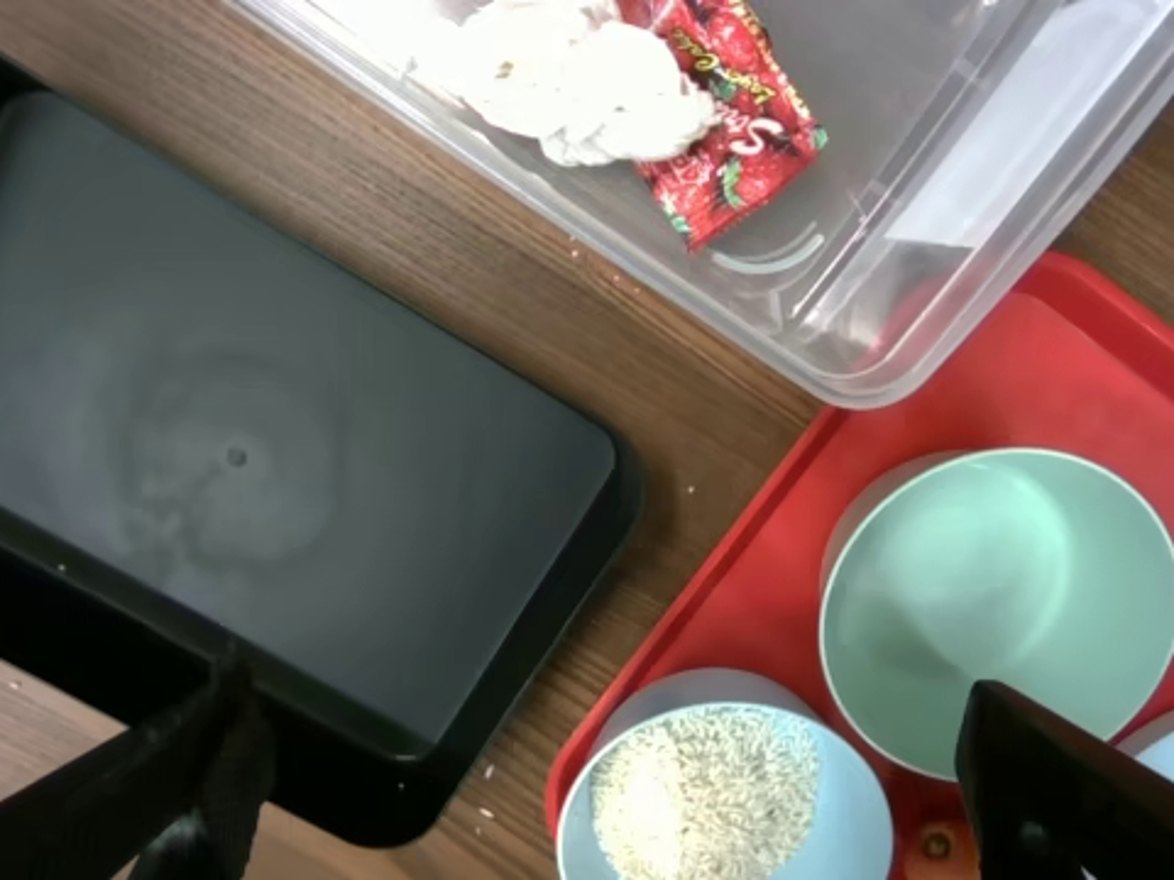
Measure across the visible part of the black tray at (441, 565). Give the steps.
Real size ≈ 17.9 cm
Edges: (23, 667), (287, 238)
Apparent size = √((287 − 23)² + (667 − 238)²) = 504 px
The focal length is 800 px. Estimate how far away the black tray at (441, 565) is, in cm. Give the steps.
Depth = focal length × real size / apparent size = 800 × 17.9 / 504 = 28.4 cm
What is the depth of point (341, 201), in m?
0.281
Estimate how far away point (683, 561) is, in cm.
30.9
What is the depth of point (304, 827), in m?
0.332
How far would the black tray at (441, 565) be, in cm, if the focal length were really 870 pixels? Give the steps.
Depth = focal length × real size / apparent size = 870 × 17.9 / 504 = 30.9 cm
